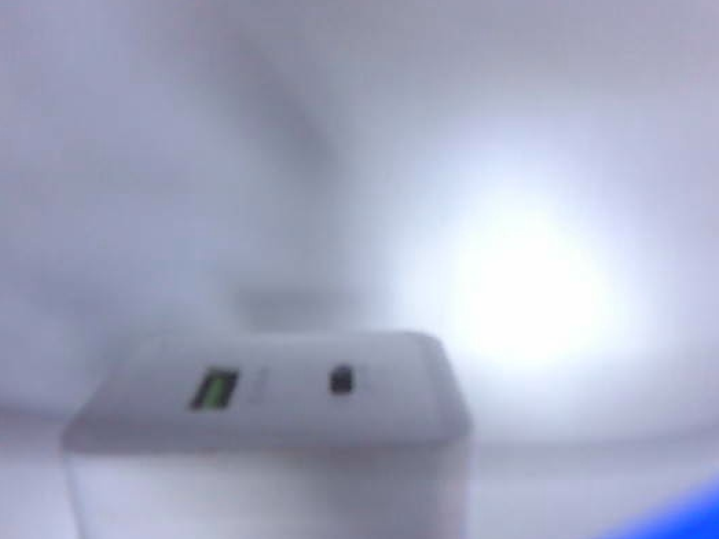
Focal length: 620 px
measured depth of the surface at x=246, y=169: 11.0 centimetres
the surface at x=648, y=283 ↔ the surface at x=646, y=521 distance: 7.8 centimetres
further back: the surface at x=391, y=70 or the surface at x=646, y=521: The surface at x=646, y=521
